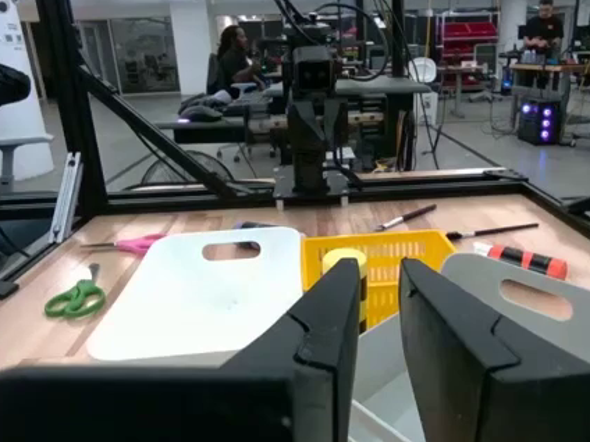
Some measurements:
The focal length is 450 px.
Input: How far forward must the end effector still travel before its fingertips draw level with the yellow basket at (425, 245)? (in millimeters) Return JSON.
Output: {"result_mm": 352}
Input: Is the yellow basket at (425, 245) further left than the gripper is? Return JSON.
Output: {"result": false}
